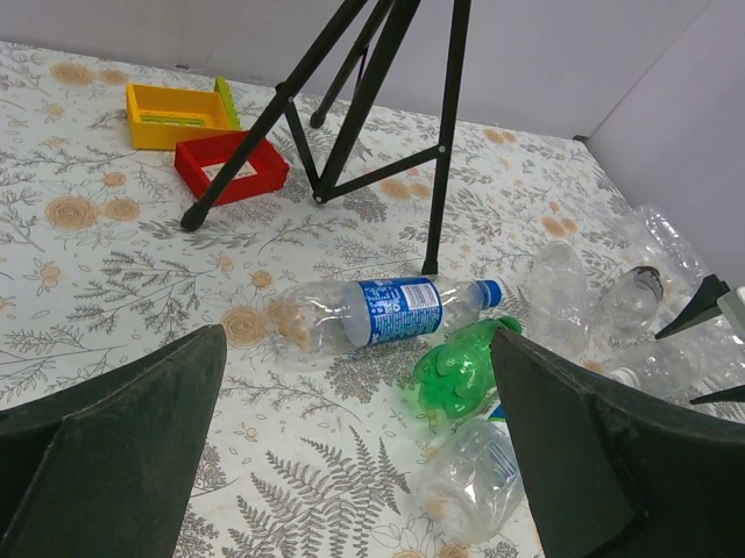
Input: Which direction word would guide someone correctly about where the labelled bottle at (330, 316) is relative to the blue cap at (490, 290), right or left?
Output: left
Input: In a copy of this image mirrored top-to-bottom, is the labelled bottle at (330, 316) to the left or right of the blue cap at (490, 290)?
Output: left
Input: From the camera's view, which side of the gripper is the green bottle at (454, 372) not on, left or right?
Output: left
